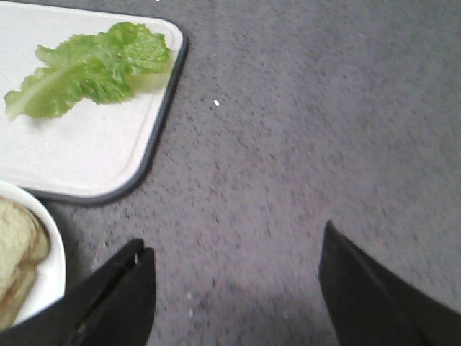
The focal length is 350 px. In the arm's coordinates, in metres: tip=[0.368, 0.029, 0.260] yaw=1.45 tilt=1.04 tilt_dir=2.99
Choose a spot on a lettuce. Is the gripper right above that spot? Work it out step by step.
Lettuce: pixel (86, 68)
Spot straight below the gripper: below the image
Gap right in the image ≈ -0.137 m
Gap up in the image ≈ 0.244 m
Image right, in the arm's axes = (cos(yaw), sin(yaw)) = (cos(1.45), sin(1.45)) = (0.121, 0.993)
Image up, in the arm's axes = (-sin(yaw), cos(yaw)) = (-0.993, 0.121)
Move = gap right × image right + gap up × image up = -0.137 × (0.121, 0.993) + 0.244 × (-0.993, 0.121) = (-0.259, -0.107) m
Goal = tip + move = (0.368, 0.029) + (-0.259, -0.107) = (0.109, -0.078) m
Length of the move = √((-0.259)² + (-0.107)²) = 0.280 m
Lined up (within 0.02 m)? 0.280 ≥ 0.02, so no
